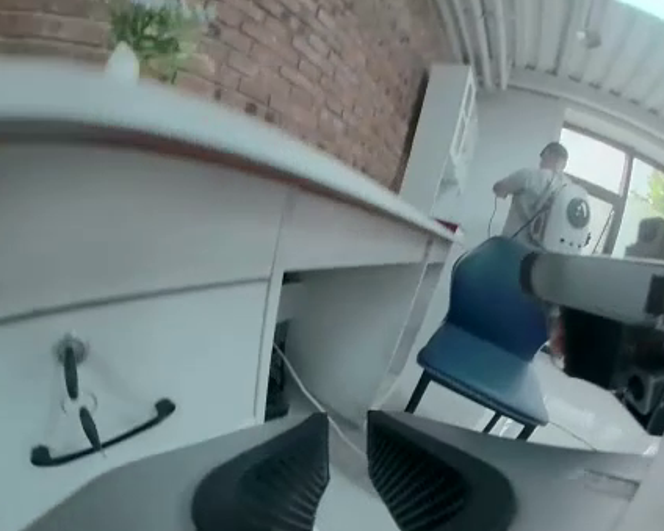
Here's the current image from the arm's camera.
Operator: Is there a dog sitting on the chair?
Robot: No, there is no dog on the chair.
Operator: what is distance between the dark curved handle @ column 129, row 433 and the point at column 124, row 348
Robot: About 76 millimetres.
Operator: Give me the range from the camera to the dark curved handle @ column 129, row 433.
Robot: It's roughly 118 millimetres from the lens.
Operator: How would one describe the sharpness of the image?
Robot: The image is rather soft and slightly blurry, with little fine detail.
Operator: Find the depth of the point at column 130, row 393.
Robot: I'd estimate 120 millimetres.
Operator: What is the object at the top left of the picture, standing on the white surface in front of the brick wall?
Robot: A plant in a white vase
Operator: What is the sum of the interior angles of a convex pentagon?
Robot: The interior angles of a convex pentagon add up to 540 degrees.
